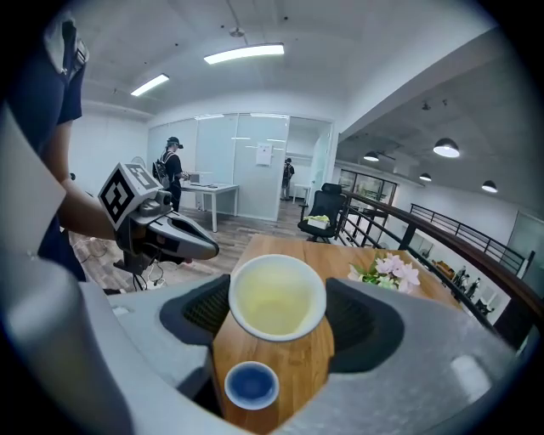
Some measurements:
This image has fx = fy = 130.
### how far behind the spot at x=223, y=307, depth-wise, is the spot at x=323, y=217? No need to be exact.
1.85 m

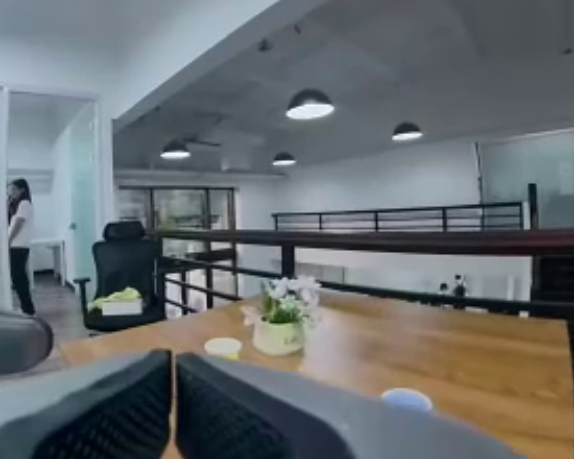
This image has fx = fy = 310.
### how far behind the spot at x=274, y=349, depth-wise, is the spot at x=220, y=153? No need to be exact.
5.46 m

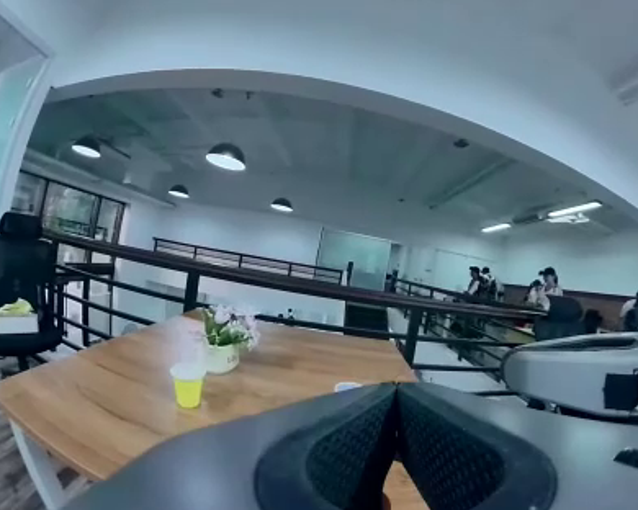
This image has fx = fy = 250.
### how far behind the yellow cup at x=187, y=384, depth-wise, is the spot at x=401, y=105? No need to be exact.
0.93 m

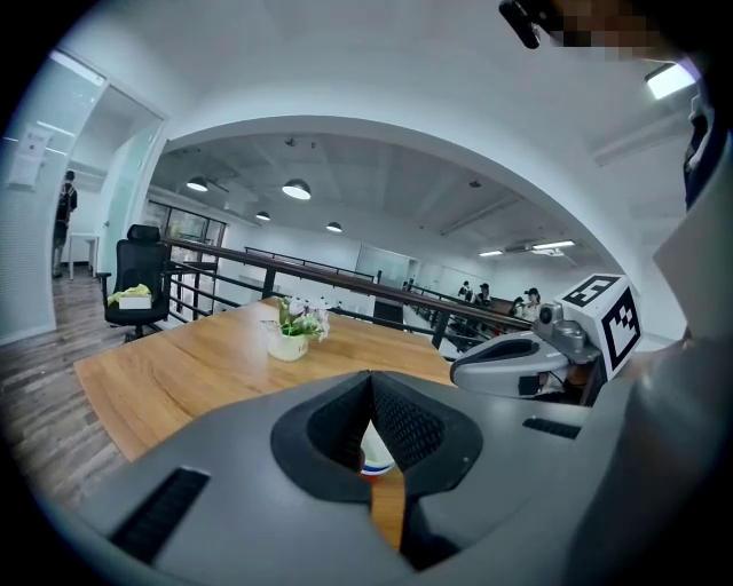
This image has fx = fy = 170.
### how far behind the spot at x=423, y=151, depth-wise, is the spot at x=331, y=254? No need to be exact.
4.50 m

